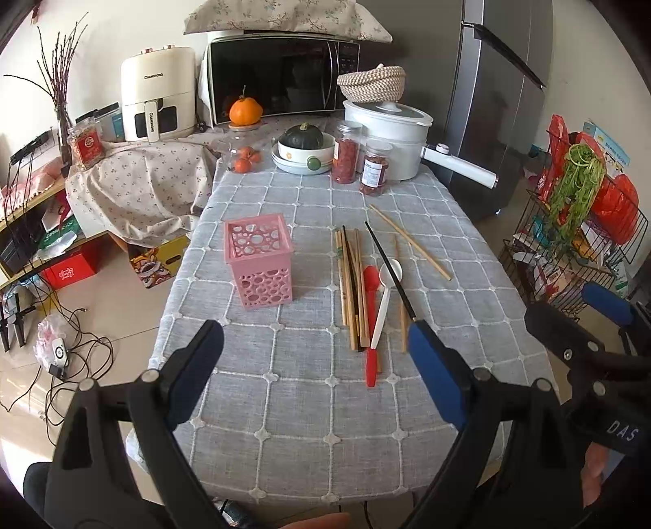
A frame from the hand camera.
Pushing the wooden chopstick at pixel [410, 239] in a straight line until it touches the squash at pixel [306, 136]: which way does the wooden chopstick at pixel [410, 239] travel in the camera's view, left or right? left
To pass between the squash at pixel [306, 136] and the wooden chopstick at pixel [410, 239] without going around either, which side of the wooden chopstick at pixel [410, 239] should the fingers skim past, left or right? left
